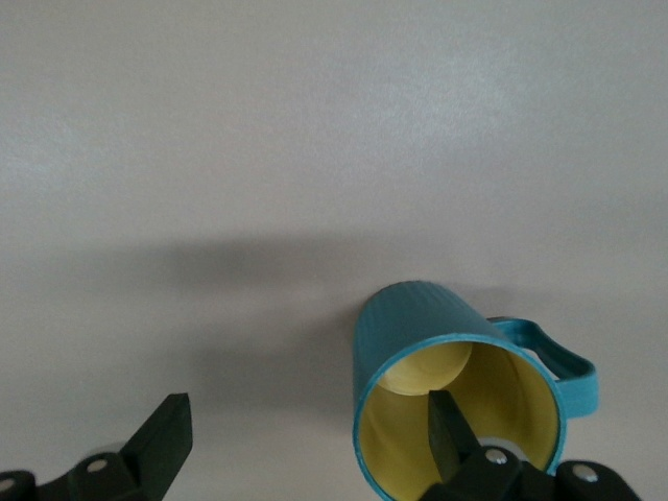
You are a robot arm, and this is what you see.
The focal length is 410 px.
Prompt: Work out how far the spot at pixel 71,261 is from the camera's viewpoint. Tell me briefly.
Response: It's roughly 24.2 cm from the lens.

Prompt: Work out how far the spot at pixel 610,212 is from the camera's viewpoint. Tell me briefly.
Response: It's roughly 23.3 cm from the lens.

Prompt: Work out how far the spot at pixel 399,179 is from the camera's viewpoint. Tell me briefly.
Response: It's roughly 23.1 cm from the lens.

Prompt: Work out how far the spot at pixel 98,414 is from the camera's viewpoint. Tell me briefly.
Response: It's roughly 25.9 cm from the lens.

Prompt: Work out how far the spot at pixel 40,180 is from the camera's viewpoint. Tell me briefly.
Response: It's roughly 23.4 cm from the lens.

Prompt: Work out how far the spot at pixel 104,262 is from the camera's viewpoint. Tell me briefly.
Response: It's roughly 24.2 cm from the lens.

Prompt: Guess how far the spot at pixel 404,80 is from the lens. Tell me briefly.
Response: I'd say 22.2 cm.

